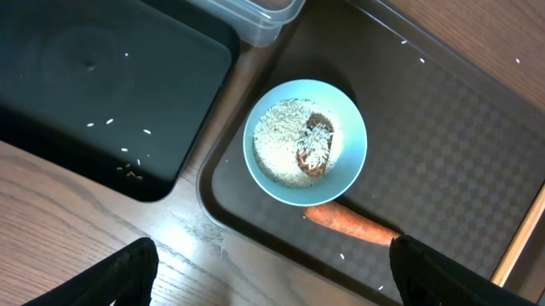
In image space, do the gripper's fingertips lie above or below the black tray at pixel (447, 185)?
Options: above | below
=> below
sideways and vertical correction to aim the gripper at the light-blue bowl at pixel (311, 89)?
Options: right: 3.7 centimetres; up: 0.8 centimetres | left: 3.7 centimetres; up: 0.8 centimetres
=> right: 3.7 centimetres; up: 0.8 centimetres
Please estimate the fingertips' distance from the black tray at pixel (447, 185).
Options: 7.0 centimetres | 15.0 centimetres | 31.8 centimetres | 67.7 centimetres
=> 31.8 centimetres
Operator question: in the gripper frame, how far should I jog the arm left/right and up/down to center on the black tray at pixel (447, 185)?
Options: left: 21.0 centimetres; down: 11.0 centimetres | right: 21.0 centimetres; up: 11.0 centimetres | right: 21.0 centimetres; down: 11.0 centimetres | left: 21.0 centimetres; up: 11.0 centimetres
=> right: 21.0 centimetres; down: 11.0 centimetres
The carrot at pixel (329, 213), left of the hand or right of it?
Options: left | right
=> right
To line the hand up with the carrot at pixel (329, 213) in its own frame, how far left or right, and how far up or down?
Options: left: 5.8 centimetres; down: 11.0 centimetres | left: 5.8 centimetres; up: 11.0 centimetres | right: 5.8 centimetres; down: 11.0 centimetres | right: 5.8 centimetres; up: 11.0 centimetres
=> right: 5.8 centimetres; down: 11.0 centimetres
